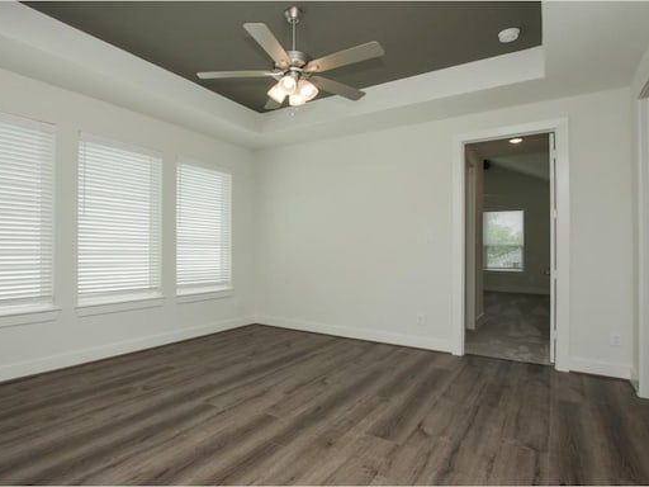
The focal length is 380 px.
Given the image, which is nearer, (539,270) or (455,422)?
(455,422)

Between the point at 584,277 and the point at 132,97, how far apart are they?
15.9 feet

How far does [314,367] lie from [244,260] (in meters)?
2.50

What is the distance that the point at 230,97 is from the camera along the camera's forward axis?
15.1 feet

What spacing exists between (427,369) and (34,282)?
3847 mm

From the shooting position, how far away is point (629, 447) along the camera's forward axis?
244 centimetres

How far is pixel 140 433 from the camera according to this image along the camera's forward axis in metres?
2.35

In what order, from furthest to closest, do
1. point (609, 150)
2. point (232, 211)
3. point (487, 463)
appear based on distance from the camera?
point (232, 211) → point (609, 150) → point (487, 463)

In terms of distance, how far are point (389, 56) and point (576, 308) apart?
3.04 meters

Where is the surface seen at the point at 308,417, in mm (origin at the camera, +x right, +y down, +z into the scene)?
(-119, 1223, 2677)

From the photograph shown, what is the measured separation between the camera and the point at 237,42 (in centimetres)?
337

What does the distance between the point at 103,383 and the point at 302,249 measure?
123 inches

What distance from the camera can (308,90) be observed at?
2.82 meters

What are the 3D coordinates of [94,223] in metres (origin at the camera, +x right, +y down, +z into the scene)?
(-2.43, -0.21, 3.85)

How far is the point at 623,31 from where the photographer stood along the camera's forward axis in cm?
276

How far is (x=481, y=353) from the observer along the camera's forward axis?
451 centimetres

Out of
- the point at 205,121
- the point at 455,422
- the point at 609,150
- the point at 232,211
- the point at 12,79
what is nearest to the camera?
the point at 455,422

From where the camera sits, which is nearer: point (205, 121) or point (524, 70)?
point (524, 70)

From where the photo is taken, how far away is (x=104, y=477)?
1869mm

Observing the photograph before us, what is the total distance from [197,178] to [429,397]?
3.86 meters

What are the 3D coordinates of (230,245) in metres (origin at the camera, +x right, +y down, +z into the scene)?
(-1.42, 0.03, 5.58)

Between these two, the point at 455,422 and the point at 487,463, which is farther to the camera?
the point at 455,422

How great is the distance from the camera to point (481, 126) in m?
4.37
